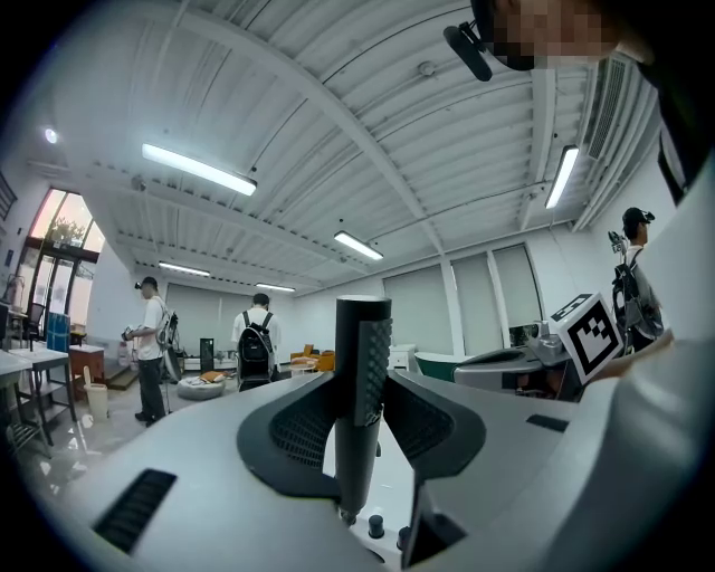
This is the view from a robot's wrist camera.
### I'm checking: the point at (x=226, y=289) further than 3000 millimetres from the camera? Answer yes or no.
Yes

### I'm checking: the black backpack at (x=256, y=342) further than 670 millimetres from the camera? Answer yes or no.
Yes

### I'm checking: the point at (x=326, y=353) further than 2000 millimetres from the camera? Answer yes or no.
Yes

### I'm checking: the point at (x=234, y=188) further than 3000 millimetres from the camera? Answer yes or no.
No

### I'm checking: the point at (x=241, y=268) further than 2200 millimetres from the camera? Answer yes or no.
Yes

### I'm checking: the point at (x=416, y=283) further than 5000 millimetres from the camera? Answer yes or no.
No

